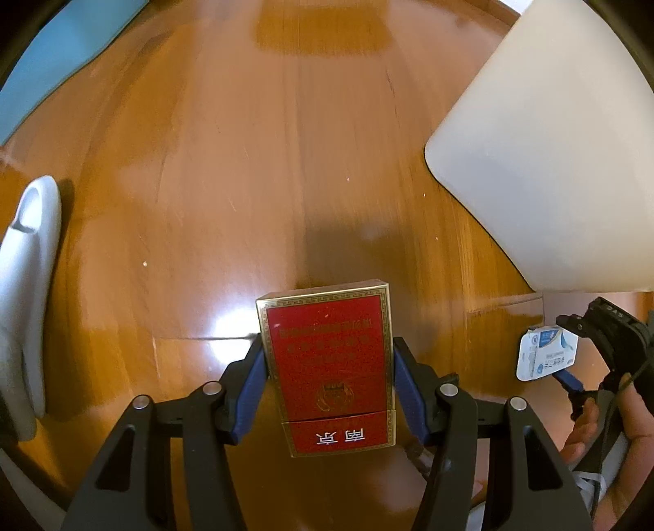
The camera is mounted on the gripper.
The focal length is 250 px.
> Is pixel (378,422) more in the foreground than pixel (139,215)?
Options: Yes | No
Yes
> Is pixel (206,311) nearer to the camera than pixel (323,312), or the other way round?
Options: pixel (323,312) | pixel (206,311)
pixel (323,312)
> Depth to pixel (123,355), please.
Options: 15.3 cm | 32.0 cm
15.3 cm
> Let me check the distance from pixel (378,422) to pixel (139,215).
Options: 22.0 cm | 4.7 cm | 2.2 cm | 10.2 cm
22.0 cm
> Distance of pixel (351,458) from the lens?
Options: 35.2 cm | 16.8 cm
16.8 cm
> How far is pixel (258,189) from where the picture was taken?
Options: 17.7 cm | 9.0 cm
17.7 cm
